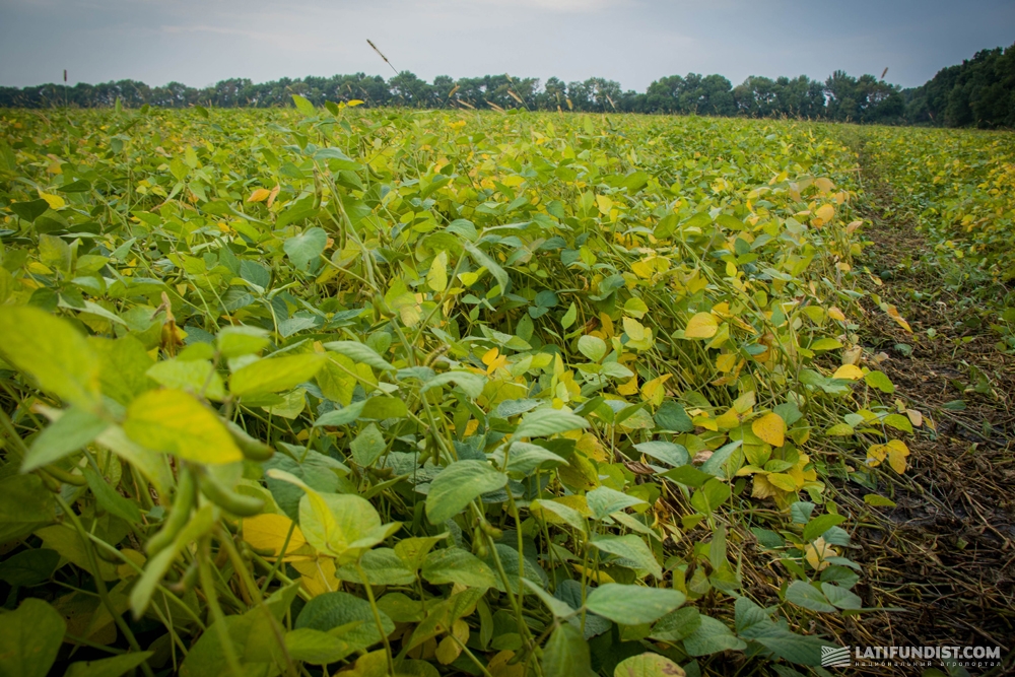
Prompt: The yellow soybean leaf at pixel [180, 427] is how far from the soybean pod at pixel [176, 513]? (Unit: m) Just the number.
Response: 0.042

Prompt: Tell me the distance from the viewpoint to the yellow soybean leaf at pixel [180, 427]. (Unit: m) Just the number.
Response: 0.317

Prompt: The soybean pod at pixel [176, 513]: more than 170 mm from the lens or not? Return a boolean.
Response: true

